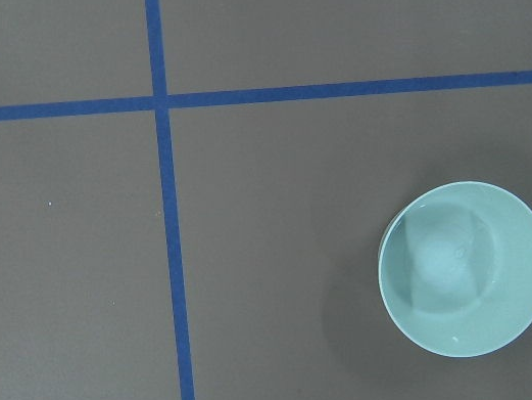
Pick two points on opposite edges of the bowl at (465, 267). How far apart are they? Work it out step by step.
Physical size ≈ 13.0 cm
Edges: (465, 181), (465, 356)
Size in the image = 356 − 181 = 175 px
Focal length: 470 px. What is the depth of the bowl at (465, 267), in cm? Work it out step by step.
Depth = focal length × physical size / size in the image = 470 × 13.0 / 175 = 34.9 cm
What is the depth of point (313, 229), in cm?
36.4
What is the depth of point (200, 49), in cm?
35.1
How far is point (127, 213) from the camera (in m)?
0.35
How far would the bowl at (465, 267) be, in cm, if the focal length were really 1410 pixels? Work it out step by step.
Depth = focal length × physical size / size in the image = 1410 × 13.0 / 175 = 104.7 cm
